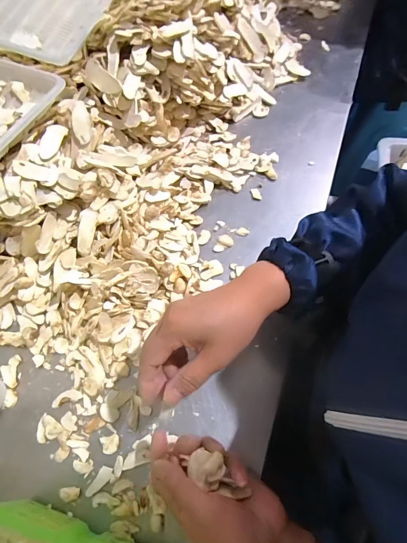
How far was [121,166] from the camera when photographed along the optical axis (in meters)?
0.484

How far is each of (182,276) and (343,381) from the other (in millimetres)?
236

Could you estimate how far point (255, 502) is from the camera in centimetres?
28.8

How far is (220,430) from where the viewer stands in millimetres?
364

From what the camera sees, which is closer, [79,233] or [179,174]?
[79,233]

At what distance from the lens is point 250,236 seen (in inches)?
18.90

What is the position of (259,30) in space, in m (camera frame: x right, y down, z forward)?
(0.094, -0.414, 0.582)

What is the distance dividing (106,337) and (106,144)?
293mm

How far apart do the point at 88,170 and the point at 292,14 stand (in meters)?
0.594

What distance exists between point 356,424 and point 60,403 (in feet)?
1.076

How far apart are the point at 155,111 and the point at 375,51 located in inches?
22.71

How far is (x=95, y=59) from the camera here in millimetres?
455

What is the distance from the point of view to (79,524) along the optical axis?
31.0cm

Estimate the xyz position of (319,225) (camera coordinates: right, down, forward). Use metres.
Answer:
(0.116, -0.045, 0.340)

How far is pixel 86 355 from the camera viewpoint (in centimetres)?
39.3

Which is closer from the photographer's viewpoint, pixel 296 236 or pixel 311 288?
pixel 311 288

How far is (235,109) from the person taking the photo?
577 mm

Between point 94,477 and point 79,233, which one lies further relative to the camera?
point 79,233

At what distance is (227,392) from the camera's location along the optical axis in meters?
0.389

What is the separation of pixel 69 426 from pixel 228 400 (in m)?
0.194

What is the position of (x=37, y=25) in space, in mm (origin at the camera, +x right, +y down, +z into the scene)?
(-252, -369, 478)

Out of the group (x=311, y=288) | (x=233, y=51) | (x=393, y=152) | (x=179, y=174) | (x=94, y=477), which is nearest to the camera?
(x=311, y=288)

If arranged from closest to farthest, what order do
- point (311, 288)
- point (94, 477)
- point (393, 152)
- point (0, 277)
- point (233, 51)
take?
point (311, 288) < point (94, 477) < point (0, 277) < point (233, 51) < point (393, 152)
